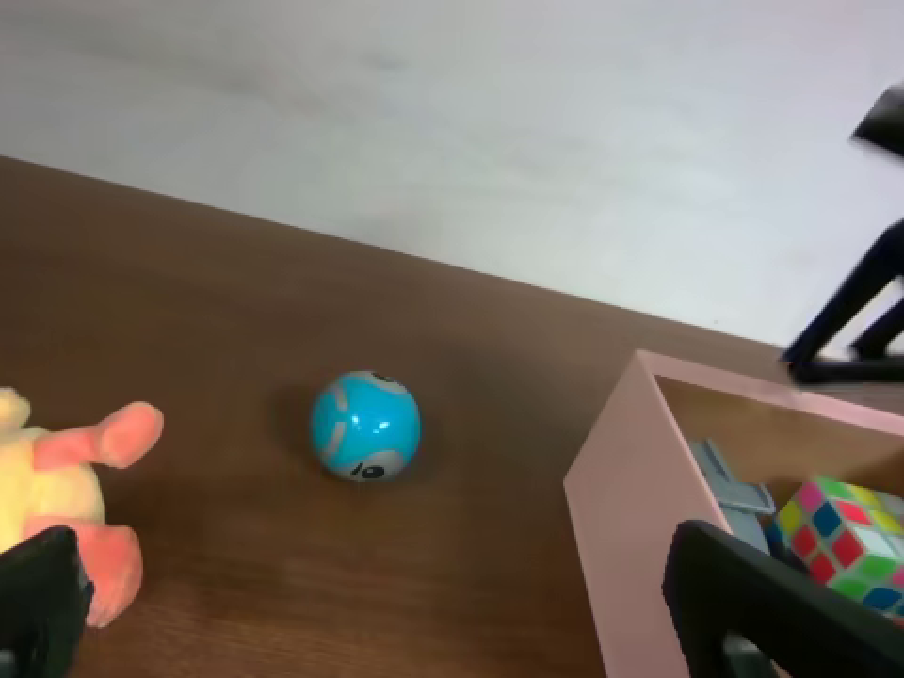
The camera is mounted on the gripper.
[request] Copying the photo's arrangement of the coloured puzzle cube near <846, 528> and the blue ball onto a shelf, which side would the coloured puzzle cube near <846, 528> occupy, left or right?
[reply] Right.
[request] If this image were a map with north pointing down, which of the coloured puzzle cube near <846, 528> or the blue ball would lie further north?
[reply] The coloured puzzle cube.
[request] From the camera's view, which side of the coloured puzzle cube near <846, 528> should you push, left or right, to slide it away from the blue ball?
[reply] Left.
